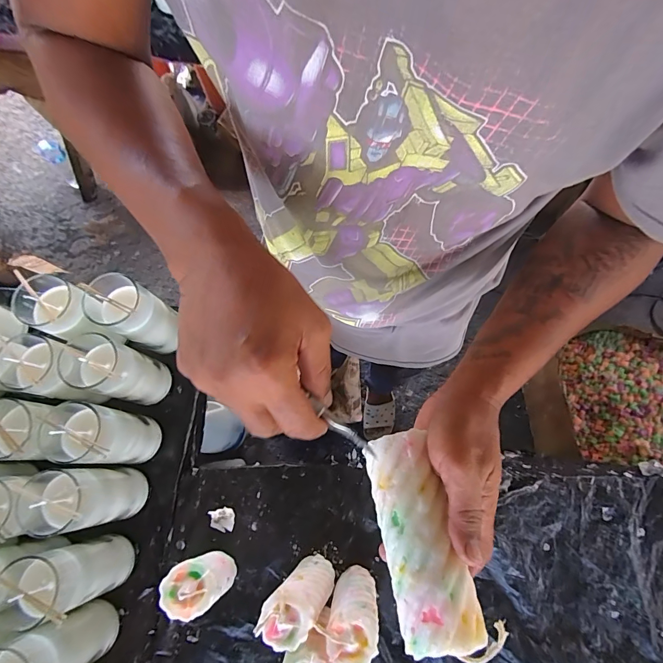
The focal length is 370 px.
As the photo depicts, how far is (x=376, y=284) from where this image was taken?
0.34 metres

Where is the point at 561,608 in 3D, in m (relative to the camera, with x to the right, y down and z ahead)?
(0.302, 0.364, 0.431)

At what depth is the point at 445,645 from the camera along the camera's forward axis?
196mm

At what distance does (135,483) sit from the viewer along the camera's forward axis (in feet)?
1.55

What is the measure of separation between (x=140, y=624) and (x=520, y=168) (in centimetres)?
62.5

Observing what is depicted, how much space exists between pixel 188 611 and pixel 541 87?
0.48 metres

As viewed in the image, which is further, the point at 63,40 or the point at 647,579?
the point at 647,579

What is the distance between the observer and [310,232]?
32.0 cm

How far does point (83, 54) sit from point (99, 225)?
58.49 inches

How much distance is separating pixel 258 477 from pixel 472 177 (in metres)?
0.44

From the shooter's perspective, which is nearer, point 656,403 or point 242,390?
point 242,390

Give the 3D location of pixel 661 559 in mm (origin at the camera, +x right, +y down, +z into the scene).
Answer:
(446, 309, 441)

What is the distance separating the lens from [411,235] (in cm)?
30.3

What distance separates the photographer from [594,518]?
465 millimetres

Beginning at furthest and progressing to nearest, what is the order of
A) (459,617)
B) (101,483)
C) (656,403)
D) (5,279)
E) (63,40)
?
(5,279), (656,403), (101,483), (63,40), (459,617)

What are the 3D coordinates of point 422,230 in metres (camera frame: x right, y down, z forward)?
(0.074, -0.078, 0.300)

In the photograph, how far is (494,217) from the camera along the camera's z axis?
28.8 centimetres

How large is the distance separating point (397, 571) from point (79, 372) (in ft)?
1.44

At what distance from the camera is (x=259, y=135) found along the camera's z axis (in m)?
0.27

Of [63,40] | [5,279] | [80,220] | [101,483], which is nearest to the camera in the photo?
[63,40]

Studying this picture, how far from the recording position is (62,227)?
154.7 cm

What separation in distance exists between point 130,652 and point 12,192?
179.6 cm
